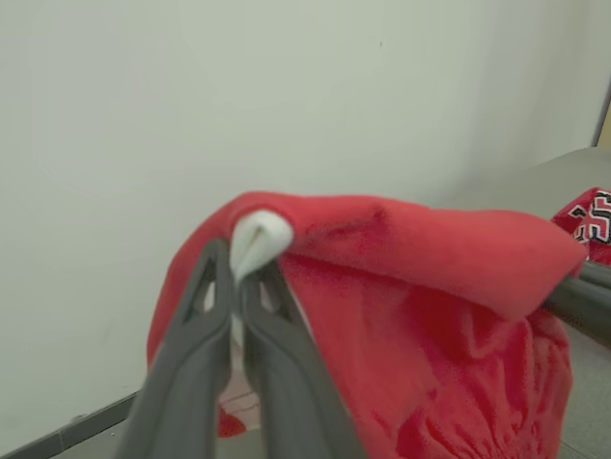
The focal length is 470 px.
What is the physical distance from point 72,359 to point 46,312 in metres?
0.109

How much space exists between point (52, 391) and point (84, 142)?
0.428 metres

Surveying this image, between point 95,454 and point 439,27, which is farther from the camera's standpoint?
point 439,27

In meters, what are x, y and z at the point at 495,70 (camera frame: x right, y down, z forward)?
(0.514, -0.434, 1.328)

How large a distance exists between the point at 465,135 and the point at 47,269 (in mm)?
1116

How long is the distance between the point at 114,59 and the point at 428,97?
2.555 ft

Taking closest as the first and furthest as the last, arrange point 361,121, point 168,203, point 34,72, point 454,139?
point 34,72 → point 168,203 → point 361,121 → point 454,139

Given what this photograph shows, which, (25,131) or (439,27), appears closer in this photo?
(25,131)

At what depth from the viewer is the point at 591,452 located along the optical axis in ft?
1.510

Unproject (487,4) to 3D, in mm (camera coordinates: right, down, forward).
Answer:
(448, -556, 1195)

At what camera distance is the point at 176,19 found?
680 mm

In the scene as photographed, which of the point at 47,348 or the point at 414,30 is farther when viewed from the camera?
the point at 414,30

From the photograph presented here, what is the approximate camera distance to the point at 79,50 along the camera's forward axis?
0.602m

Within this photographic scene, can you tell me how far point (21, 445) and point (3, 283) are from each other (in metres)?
0.311

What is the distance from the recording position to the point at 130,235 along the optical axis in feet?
2.467

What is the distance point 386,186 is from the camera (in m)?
1.159

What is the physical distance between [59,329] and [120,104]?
0.375 metres

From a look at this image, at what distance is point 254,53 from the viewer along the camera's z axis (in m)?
0.793

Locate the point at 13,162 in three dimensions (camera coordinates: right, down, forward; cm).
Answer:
(-39.9, -9.1, 59.2)

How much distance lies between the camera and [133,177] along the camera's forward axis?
2.363 ft

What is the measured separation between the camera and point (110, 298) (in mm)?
764

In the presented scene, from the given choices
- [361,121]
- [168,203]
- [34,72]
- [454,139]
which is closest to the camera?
[34,72]

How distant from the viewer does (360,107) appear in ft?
3.347
